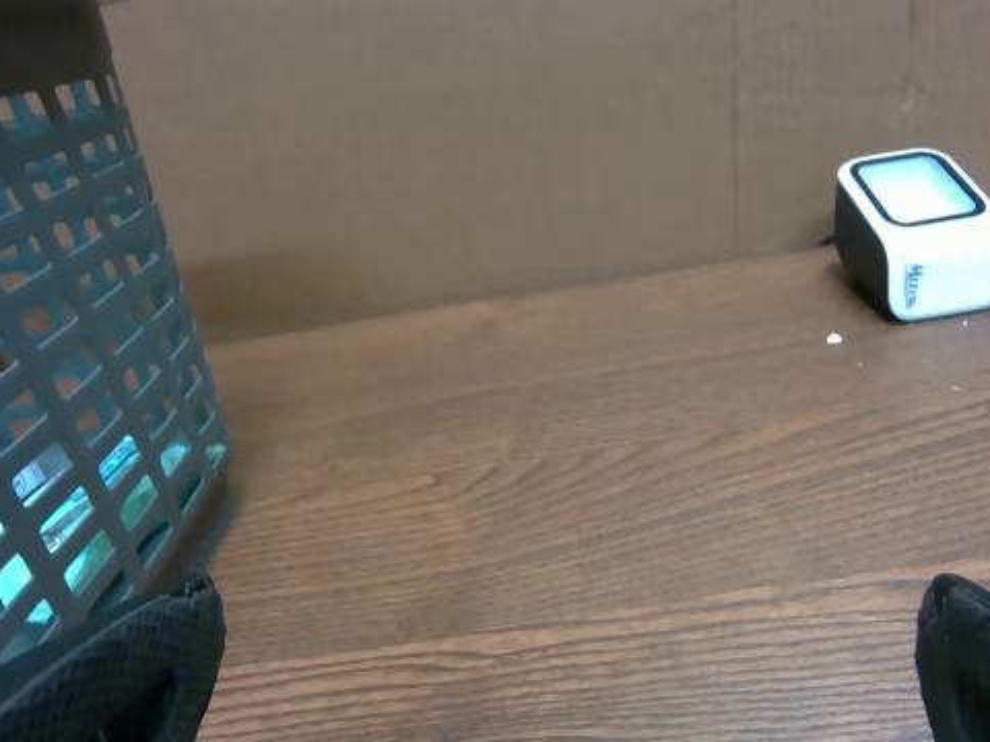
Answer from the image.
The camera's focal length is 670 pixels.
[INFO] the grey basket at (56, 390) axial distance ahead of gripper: 170 mm
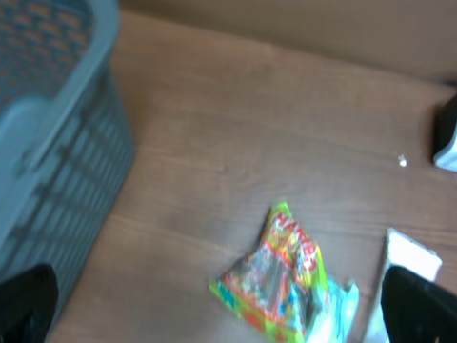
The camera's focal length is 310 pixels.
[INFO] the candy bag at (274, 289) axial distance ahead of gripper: 228 mm
